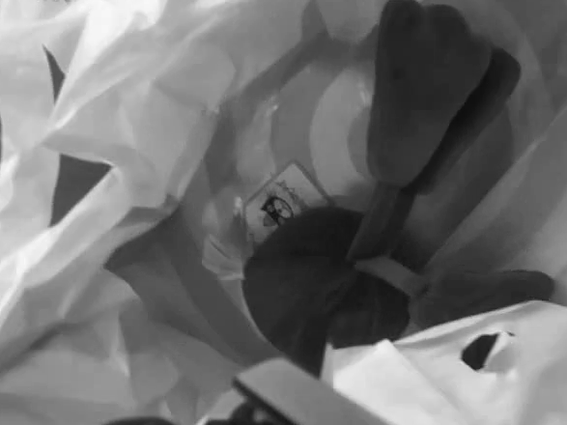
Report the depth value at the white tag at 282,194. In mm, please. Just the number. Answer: 389
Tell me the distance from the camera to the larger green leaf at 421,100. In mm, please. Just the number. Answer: 309
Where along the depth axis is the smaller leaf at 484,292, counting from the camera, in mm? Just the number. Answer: 319
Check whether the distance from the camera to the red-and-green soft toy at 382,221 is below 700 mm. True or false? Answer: true
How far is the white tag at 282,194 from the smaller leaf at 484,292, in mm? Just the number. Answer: 125
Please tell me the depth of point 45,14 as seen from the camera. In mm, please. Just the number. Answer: 376
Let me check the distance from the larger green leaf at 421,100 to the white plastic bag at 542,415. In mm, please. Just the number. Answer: 147
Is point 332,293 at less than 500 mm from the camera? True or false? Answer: true
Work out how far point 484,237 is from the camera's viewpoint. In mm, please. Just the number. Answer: 348
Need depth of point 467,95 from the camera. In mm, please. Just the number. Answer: 315
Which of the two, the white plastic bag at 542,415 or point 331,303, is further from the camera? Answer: point 331,303
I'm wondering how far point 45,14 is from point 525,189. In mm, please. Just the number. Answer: 252
